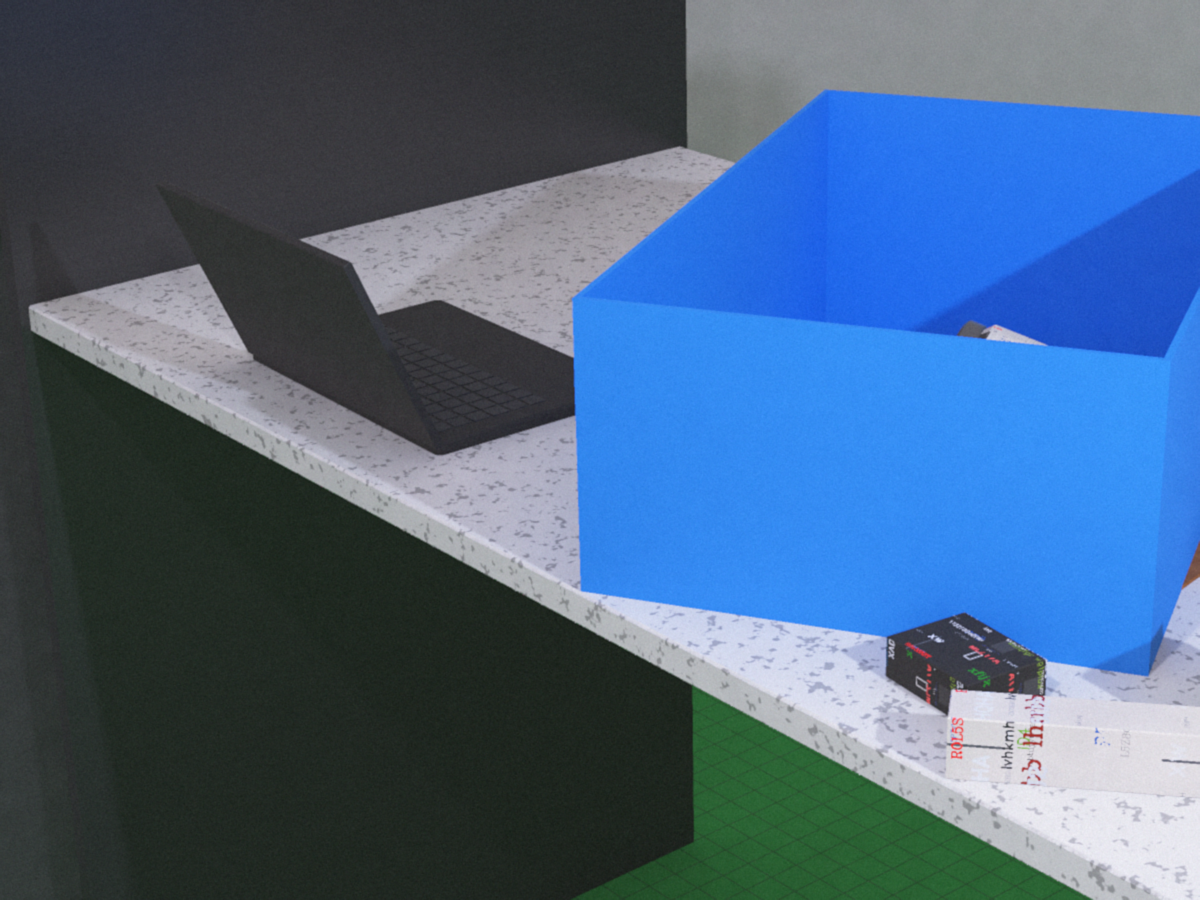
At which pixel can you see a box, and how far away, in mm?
(962, 661), 1542 mm

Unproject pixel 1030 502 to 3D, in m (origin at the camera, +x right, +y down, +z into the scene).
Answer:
(0.279, 0.034, 1.566)

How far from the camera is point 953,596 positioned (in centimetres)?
161.1

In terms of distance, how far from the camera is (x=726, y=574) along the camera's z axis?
1.670m

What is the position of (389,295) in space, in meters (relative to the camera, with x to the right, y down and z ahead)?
(-0.203, -0.149, 2.335)

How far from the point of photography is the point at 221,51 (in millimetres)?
2387

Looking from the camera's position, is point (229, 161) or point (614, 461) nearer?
point (614, 461)

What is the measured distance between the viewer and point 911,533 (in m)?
1.606

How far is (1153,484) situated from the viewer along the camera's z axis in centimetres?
153.0

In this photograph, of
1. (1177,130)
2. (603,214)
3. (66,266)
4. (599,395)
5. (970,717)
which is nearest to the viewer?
(970,717)

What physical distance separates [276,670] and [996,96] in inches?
81.29

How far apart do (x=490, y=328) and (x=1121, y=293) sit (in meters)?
0.564

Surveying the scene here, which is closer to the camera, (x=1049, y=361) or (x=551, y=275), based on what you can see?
(x=1049, y=361)

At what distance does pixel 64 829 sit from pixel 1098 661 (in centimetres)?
178.3

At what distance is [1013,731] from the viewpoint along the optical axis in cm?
144.4

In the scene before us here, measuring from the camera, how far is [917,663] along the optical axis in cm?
155.3

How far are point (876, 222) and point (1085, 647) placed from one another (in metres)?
0.675

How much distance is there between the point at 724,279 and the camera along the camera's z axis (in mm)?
1927
